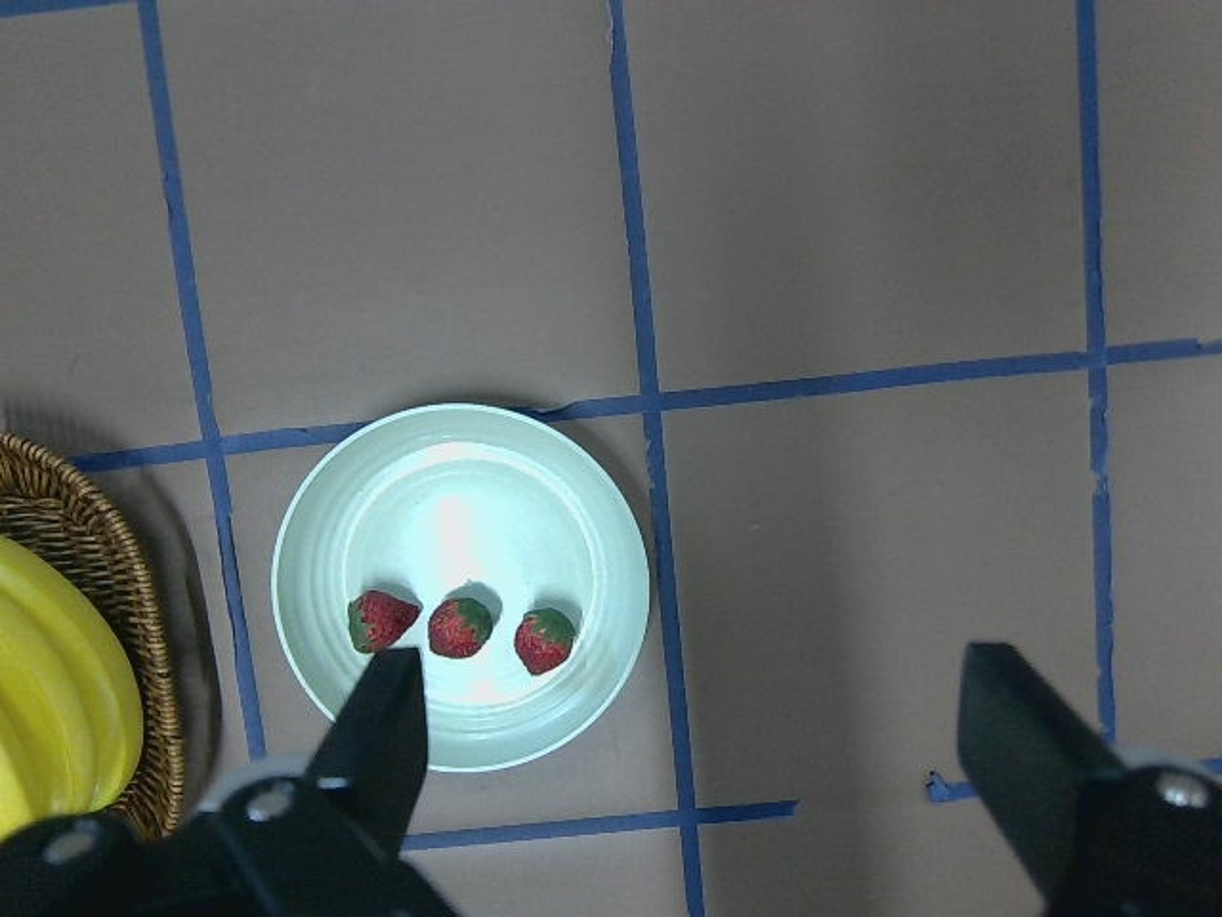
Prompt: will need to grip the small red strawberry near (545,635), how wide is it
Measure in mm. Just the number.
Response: 31

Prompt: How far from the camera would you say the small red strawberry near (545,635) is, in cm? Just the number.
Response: 46.2

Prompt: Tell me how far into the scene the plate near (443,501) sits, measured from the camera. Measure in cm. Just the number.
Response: 47.9

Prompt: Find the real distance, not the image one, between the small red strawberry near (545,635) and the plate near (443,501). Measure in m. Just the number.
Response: 0.090

